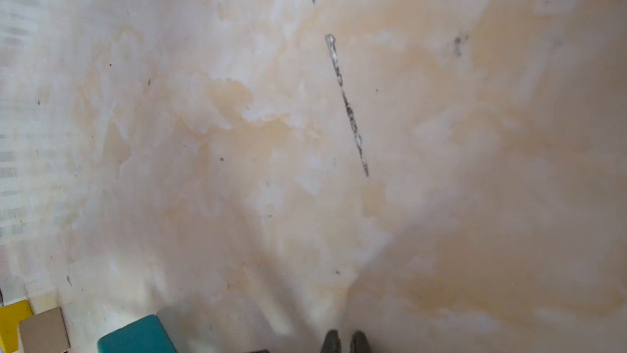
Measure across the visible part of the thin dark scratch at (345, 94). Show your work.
Real size ≈ 4.3 cm
Edge pixels: (329, 34), (367, 176)
Size in the image = √((367 - 329)² + (176 - 34)²) = 147 px
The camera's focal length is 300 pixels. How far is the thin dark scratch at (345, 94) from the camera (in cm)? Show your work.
Distance from the camera = focal length · real size / size in the image = 300 · 4.3 / 147 = 8.8 cm
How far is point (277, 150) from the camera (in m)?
0.111
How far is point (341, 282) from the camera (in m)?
0.102
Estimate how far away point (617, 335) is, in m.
0.064
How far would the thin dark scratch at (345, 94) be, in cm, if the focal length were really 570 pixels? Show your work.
Distance from the camera = focal length · real size / size in the image = 570 · 4.3 / 147 = 16.7 cm
